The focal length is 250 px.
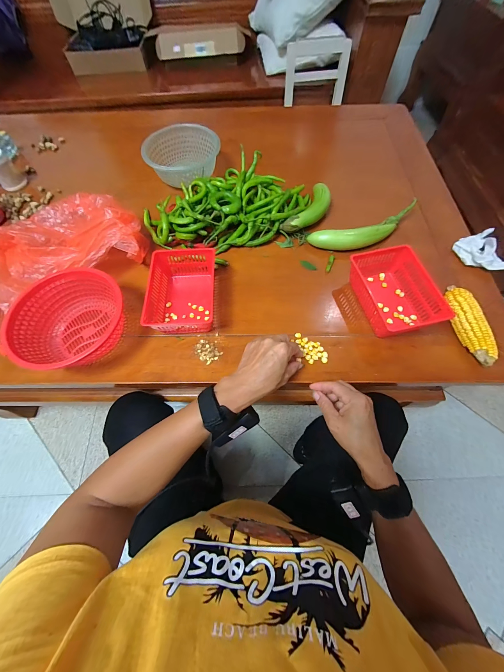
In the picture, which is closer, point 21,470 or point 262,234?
point 262,234

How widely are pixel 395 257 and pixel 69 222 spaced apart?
667 mm

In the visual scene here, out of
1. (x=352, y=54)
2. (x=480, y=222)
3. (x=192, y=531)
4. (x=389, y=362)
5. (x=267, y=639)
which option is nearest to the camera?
(x=267, y=639)

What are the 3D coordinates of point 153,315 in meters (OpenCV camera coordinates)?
(-0.170, -0.035, 0.432)

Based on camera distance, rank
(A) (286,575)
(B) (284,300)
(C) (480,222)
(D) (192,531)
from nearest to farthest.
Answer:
1. (A) (286,575)
2. (D) (192,531)
3. (B) (284,300)
4. (C) (480,222)

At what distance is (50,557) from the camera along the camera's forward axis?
7.87 inches

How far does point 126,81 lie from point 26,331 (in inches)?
59.14

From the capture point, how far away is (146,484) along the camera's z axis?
0.926 ft

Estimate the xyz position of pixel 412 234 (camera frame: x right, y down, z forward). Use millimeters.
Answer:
(354, -224, 555)

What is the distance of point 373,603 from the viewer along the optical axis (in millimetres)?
204

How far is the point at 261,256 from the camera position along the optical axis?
1.716 ft

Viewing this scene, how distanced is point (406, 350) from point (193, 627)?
439 millimetres

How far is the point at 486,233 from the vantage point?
50.0cm

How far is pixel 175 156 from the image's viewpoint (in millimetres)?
634

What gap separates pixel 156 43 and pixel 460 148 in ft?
5.020

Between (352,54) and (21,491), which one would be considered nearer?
(21,491)

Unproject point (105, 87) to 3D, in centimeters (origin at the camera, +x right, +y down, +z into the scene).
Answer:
(-72.1, -122.3, 123.4)

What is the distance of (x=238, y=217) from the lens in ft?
1.683

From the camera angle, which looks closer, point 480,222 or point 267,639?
point 267,639

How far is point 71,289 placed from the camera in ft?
1.465

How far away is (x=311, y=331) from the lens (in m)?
0.458

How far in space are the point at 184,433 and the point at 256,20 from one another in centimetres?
184.5

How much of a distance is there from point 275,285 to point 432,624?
1.634 feet
